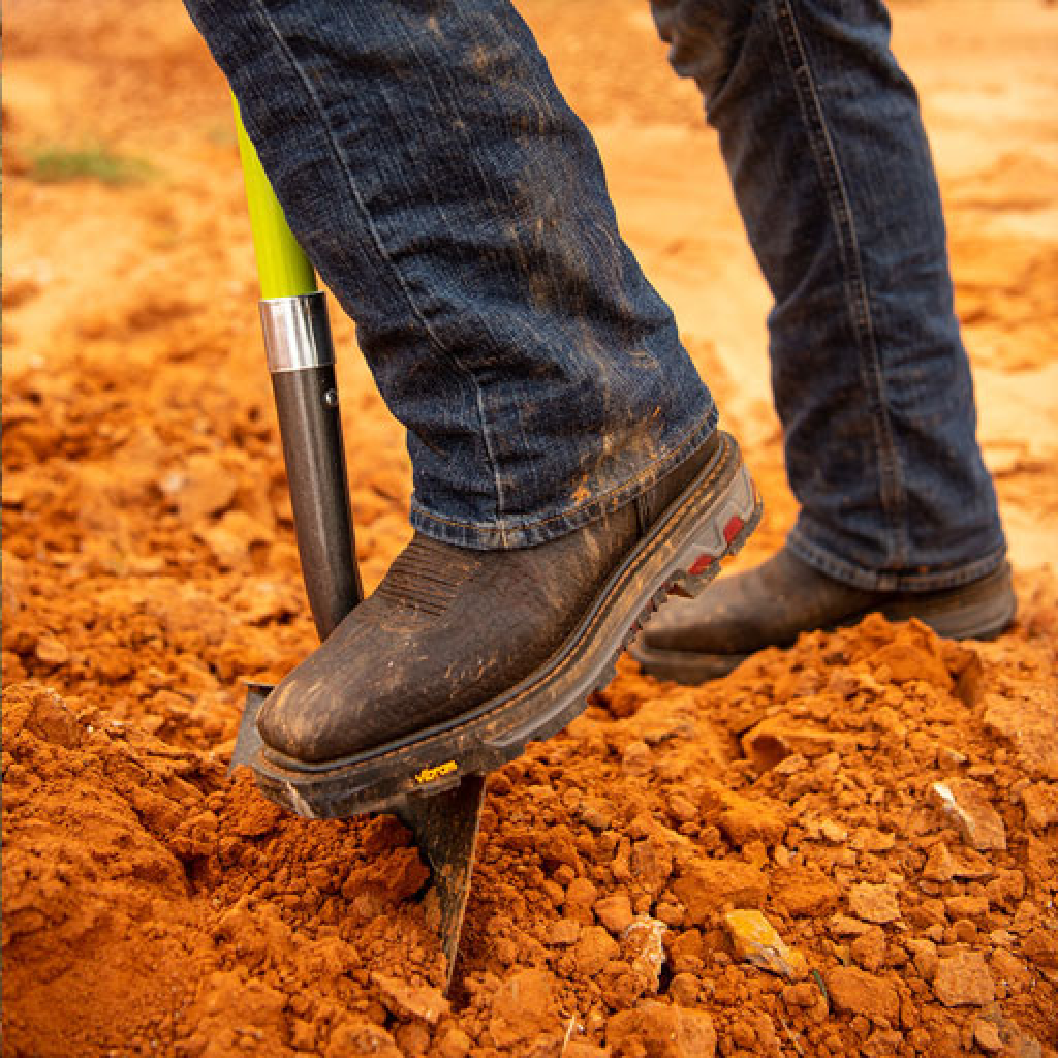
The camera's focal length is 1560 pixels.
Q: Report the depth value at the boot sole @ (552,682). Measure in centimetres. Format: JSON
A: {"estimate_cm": 80}
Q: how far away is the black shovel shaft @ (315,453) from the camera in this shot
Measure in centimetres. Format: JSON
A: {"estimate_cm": 82}
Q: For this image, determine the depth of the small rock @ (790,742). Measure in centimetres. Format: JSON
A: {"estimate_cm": 93}
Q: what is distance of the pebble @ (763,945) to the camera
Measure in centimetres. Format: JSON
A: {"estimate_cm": 80}
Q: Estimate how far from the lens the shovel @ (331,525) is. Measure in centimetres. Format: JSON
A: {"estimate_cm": 83}
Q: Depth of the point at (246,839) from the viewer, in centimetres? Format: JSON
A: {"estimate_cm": 83}
